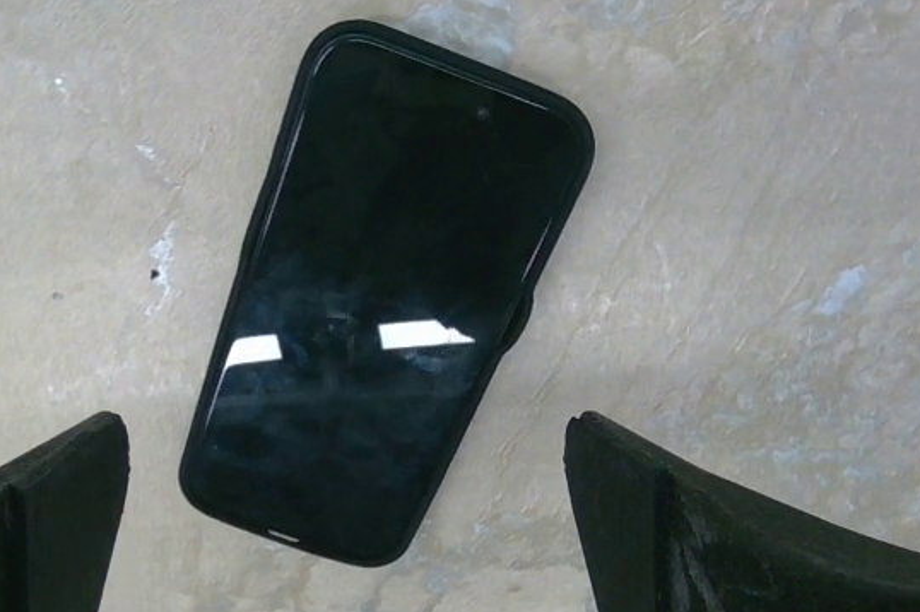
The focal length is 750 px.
breadth of the black case at (x=385, y=289) - 0.08 metres.
est. length of the black case at (x=385, y=289) - 0.15 metres.
camera depth of the black case at (x=385, y=289) - 0.20 metres.
